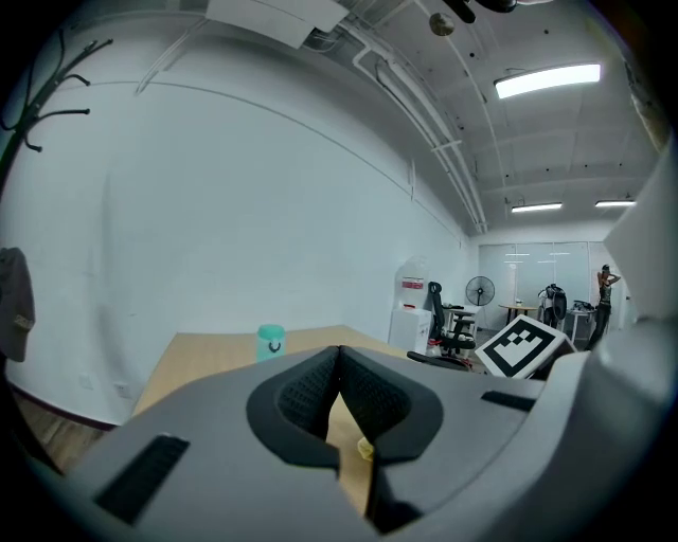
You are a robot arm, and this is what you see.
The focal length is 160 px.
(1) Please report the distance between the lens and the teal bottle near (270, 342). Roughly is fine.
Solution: Close to 30 cm.
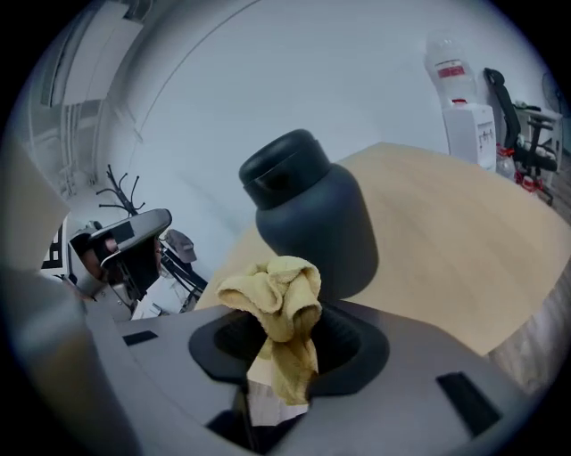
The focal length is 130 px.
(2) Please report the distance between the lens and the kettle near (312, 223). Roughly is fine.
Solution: Close to 12 cm.
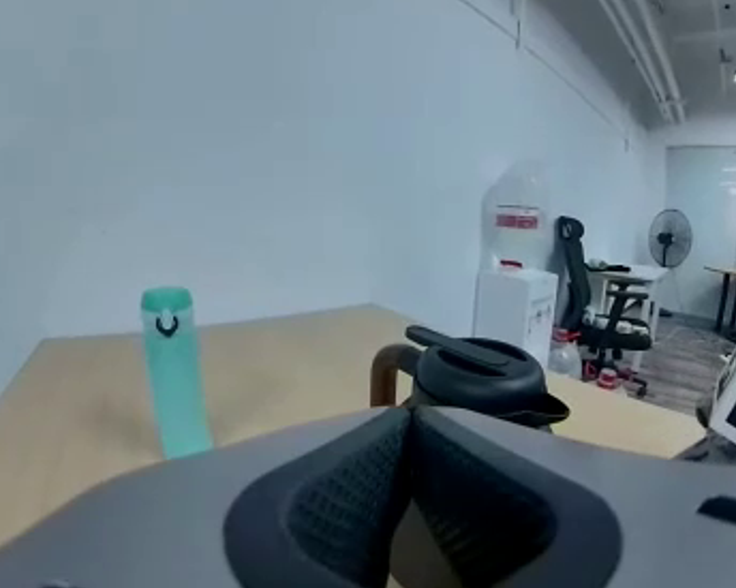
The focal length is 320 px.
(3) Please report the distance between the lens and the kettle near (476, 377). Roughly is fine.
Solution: Close to 21 cm.
